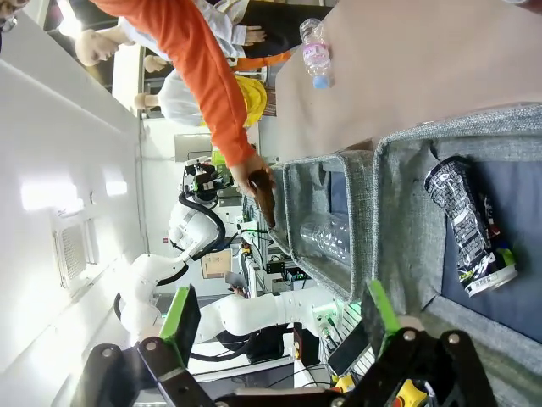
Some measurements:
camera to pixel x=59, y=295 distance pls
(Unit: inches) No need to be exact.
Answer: about 82 in
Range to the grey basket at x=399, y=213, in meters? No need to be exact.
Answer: about 0.35 m
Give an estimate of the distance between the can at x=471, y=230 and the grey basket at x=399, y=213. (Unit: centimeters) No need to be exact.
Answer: about 12 cm
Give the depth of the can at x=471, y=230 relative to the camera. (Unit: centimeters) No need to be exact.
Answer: about 23 cm
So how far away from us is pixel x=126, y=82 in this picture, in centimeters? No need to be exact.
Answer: about 457 cm
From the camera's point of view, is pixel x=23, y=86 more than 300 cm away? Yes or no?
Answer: no
